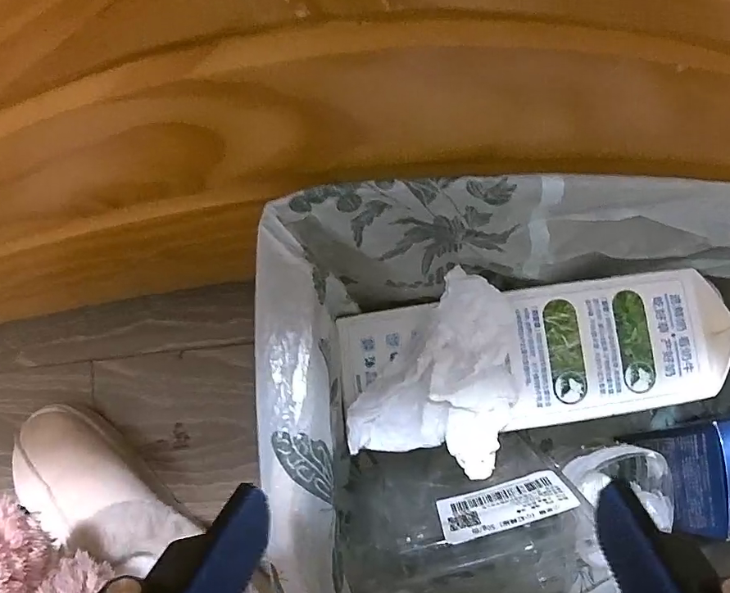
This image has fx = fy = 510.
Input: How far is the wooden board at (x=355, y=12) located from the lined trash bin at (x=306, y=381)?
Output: 11.7 centimetres
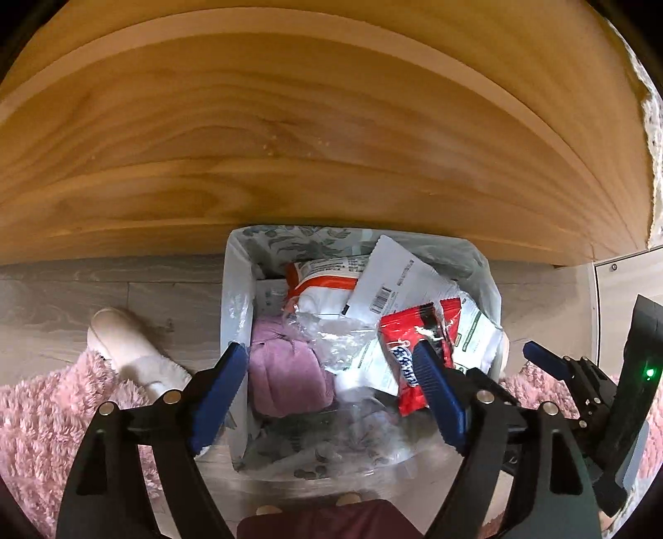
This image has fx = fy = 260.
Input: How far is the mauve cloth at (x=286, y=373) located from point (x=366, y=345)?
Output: 8.4 centimetres
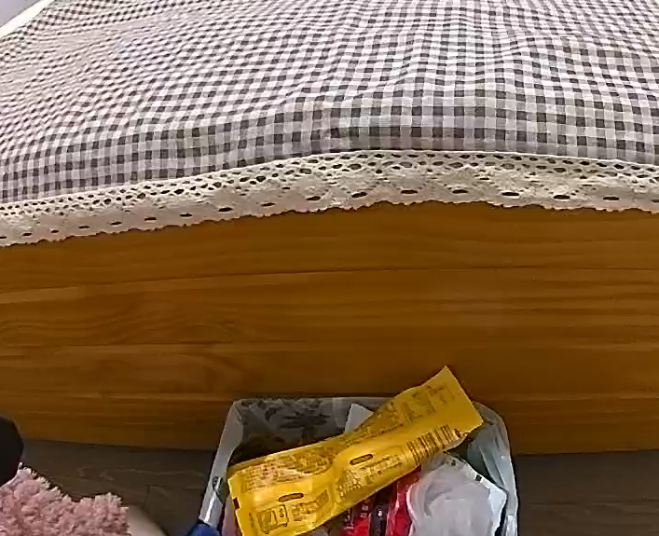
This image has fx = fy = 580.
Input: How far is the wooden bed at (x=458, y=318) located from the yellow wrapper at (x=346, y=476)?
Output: 15.0 centimetres
